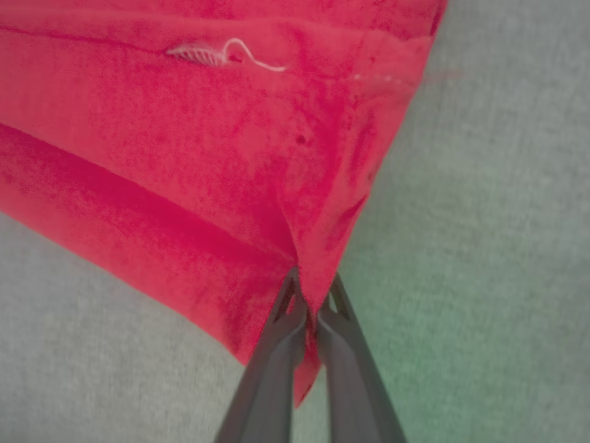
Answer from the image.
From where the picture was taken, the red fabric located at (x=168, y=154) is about 10.9 centimeters away.
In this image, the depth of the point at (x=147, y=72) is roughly 10.8 centimeters.
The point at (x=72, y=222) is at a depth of 11.5 centimeters.
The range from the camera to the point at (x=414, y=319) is 10.9 centimeters.
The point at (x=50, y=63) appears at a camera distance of 11.2 centimeters.
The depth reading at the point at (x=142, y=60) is 10.8 centimeters.
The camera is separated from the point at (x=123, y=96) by 10.9 centimeters.
